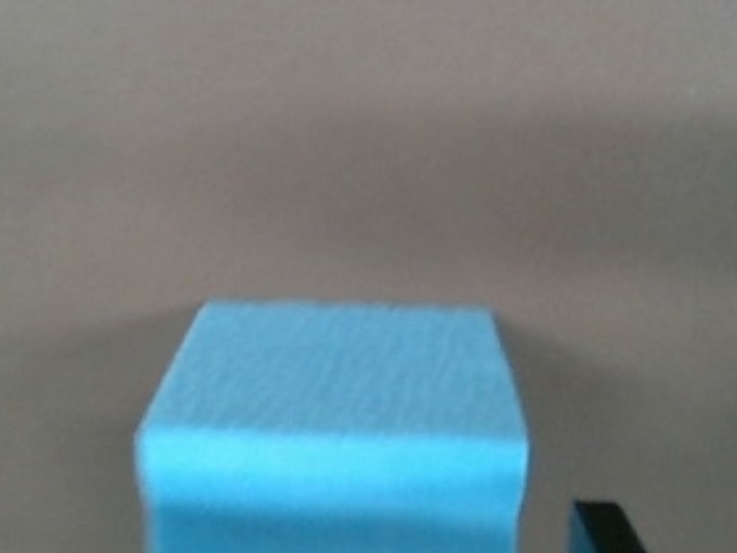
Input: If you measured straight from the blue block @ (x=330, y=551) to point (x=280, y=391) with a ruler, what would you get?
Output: The distance is about 2.7 centimeters.
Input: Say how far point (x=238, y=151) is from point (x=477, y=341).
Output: That's roughly 5.9 centimeters.
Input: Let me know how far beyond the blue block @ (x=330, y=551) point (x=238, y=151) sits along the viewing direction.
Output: Close to 4.2 centimeters.
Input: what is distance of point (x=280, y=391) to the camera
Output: Estimated at 17.1 centimeters.
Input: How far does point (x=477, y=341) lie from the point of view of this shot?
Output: Depth: 19.5 centimeters.
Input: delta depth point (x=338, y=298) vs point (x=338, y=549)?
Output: Point (x=338, y=298) sits 5.1 centimeters further back.
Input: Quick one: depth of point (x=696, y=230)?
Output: It's about 20.4 centimeters away.
